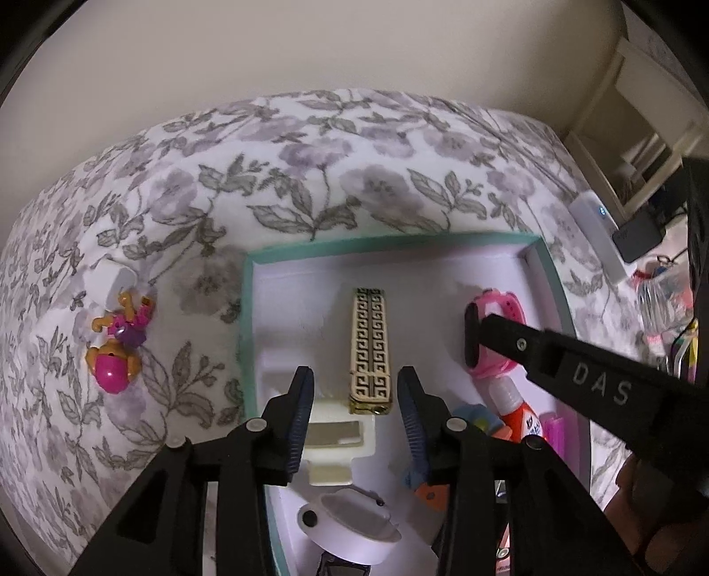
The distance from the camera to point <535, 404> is 164 millimetres.
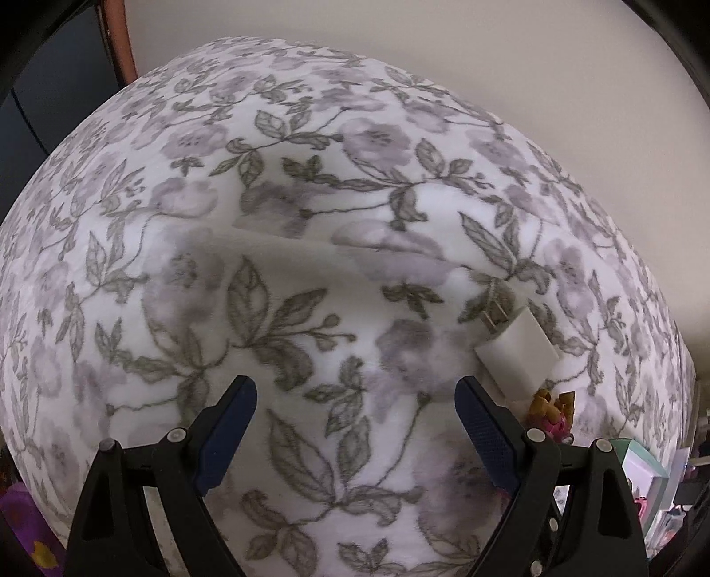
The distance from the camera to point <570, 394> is 131 millimetres.
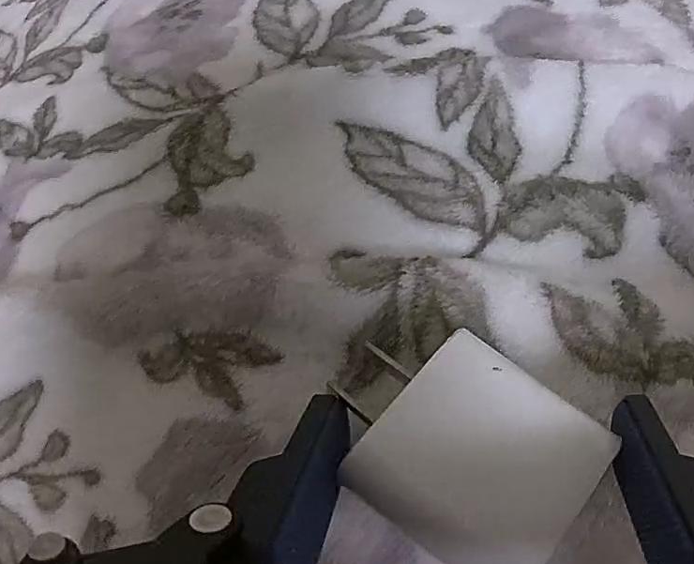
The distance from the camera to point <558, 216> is 152 millimetres.
